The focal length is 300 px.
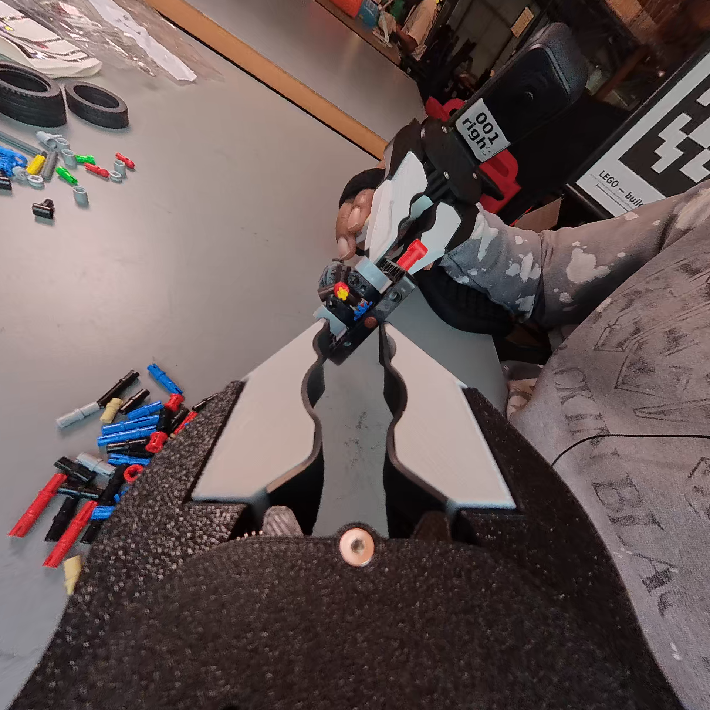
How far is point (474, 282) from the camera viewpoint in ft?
1.31

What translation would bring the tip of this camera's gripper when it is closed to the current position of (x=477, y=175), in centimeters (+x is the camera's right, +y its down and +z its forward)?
(10.5, -14.0, 10.4)

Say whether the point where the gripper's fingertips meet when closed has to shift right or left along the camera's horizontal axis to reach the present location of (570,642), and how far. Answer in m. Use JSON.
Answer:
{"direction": "right", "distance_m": 0.030}

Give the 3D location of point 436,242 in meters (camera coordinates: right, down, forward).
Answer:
(0.058, -0.081, 0.214)

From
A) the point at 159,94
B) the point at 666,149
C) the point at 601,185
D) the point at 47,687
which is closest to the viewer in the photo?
the point at 47,687

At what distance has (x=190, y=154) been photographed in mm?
308

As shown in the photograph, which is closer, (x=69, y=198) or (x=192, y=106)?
(x=69, y=198)

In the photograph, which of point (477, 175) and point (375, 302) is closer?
point (375, 302)

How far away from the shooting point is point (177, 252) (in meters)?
0.23

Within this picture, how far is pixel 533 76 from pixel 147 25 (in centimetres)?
49.5

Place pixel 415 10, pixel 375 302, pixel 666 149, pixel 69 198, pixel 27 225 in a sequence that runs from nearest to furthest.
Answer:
pixel 375 302 < pixel 27 225 < pixel 69 198 < pixel 666 149 < pixel 415 10

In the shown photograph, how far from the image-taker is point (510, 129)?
219mm

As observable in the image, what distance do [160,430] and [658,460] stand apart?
32.1cm

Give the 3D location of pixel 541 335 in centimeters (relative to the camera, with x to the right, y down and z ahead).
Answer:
(36.6, -3.9, 58.4)

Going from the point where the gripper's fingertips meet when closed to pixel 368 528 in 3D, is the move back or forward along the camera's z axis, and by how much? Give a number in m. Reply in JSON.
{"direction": "back", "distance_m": 0.096}

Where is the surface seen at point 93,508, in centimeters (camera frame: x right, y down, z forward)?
(-11.3, 6.6, 12.8)

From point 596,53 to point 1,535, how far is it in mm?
6981

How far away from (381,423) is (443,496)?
0.572 ft

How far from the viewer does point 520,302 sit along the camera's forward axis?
0.42 m

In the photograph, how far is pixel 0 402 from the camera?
13.7cm

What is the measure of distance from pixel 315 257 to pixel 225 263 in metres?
0.10

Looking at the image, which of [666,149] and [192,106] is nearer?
[192,106]

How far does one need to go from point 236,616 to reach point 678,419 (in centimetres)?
30.0

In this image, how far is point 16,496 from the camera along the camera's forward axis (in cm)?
12.3

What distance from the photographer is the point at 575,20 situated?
3.89 meters

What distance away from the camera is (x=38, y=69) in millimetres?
253

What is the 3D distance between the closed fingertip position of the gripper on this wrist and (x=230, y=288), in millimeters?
136
